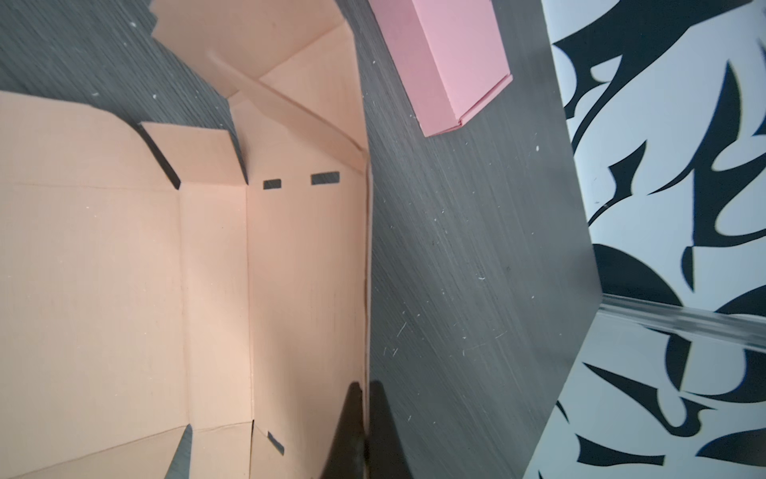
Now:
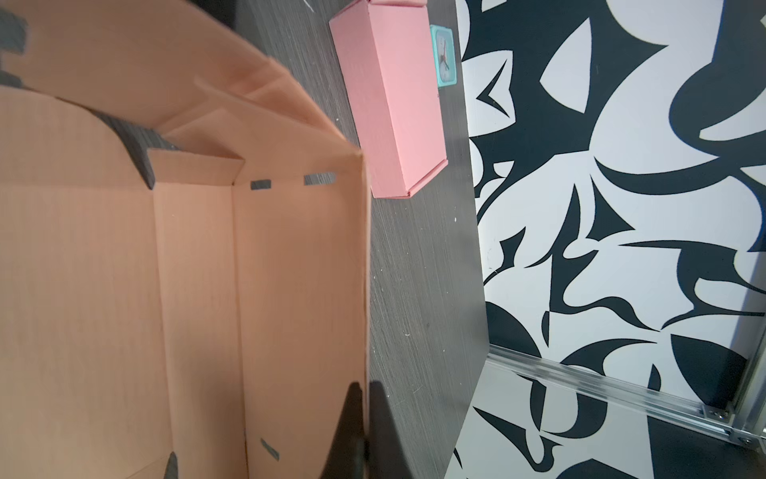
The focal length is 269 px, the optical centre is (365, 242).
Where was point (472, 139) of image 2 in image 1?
[556, 45]
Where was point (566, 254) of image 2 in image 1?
[718, 165]
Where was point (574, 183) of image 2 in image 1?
[727, 60]
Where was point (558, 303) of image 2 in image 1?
[707, 234]
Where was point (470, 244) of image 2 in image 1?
[564, 177]
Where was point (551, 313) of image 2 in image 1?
[696, 248]
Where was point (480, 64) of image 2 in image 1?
out of view
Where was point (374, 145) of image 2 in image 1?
[415, 80]
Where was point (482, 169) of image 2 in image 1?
[574, 80]
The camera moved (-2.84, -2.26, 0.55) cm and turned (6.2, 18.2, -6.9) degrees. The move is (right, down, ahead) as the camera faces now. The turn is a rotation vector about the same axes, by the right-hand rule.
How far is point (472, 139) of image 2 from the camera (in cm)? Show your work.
Match in image 1: (556, 45)
Lens distortion: small, but non-square pixels can throw off triangulation
Depth by eye: about 52.9 cm
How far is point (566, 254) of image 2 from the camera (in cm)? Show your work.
Match in image 1: (718, 165)
Lens distortion: small
Corrected for the turn = (718, 165) rotated by (-6.2, -18.2, 6.9) degrees = (550, 238)
Disparity in x = 550 - 566 = -16 px
Pixels from centre = 550 - 365 = 185 px
Depth = (focal length * move right - pixels from centre * move ahead) / disparity = (269 * (-2.84) - 185 * 0.55) / (-16) = (-763.96 - 101.75) / (-16) = -865.71 / (-16) = 54.1 cm
